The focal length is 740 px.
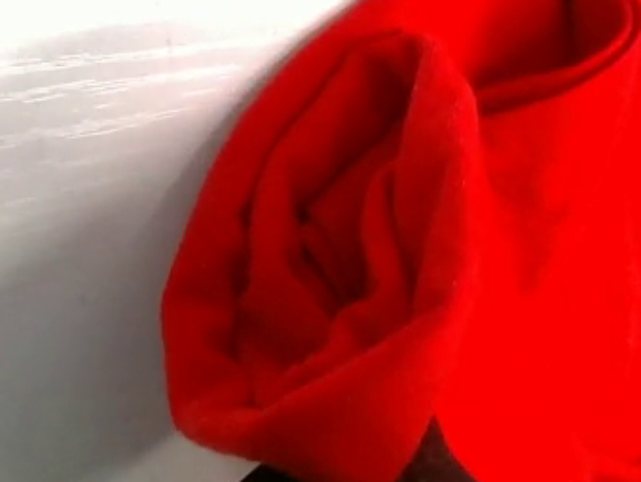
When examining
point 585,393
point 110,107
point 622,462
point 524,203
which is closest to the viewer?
point 110,107

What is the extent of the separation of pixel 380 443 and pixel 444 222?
0.134 feet

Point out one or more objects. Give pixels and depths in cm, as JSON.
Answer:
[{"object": "loose roll", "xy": [342, 253], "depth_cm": 13.4}]

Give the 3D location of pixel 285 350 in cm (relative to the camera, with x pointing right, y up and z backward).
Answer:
(-0.6, -1.9, -12.8)

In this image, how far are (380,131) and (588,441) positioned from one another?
149 mm

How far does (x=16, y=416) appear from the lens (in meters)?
0.124

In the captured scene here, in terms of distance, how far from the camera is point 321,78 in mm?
136

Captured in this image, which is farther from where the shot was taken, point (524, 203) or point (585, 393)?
point (585, 393)

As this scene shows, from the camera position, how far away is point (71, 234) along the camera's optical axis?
0.395ft

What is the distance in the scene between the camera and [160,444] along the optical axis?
0.145 metres

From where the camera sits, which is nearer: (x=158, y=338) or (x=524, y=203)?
(x=158, y=338)

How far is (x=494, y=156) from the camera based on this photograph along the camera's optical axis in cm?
16.1

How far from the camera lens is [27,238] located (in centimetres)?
11.6

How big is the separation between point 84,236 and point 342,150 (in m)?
0.047

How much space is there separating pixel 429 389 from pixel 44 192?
0.064 meters

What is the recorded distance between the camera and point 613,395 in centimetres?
23.2

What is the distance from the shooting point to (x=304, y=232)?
13.6 cm

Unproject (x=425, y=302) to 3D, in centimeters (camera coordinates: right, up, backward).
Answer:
(1.6, -0.9, -11.0)
